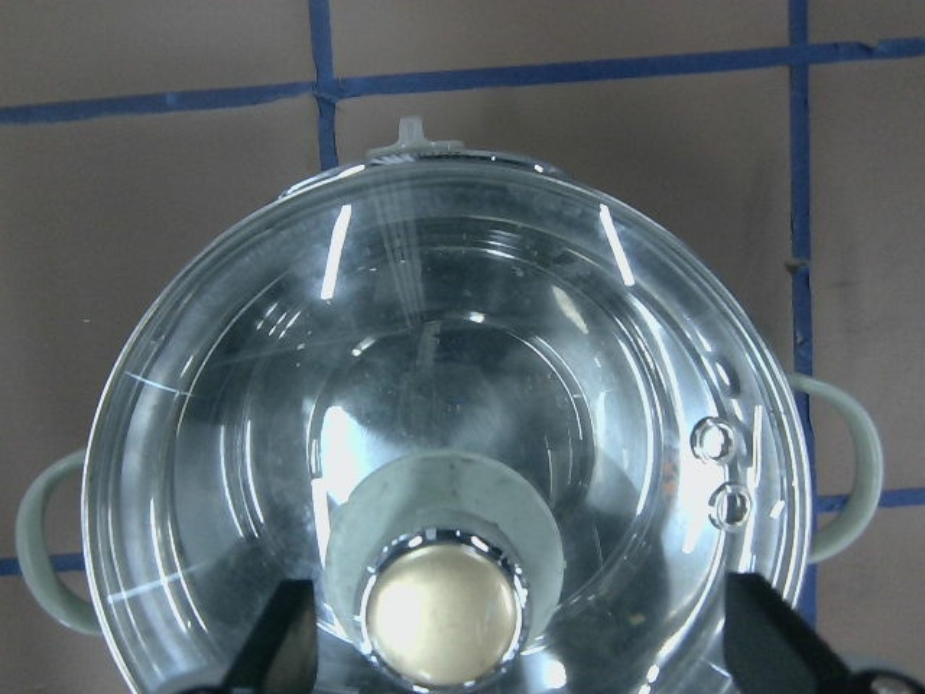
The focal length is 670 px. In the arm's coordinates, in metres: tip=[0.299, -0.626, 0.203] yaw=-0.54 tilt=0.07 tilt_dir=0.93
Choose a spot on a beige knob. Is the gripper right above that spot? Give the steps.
Beige knob: at (441, 616)
Where the gripper would land: (513, 579)
Error right in the picture ≈ -0.018 m
Error up in the picture ≈ -0.009 m
Picture right, in the arm's axes = (cos(yaw), sin(yaw)) = (cos(-0.54), sin(-0.54)) = (0.858, -0.514)
Picture up, in the arm's axes = (-sin(yaw), cos(yaw)) = (0.514, 0.858)
Move = error right × picture right + error up × picture up = -0.018 × (0.858, -0.514) + (-0.009) × (0.514, 0.858) = (-0.020, 0.002) m
Target = tip + move = (0.299, -0.626) + (-0.020, 0.002) = (0.279, -0.624) m
Length of the move = √((-0.020)² + 0.002²) = 0.02010 m
Lined up (within 0.02 m)? 0.02010 ≥ 0.02, so no
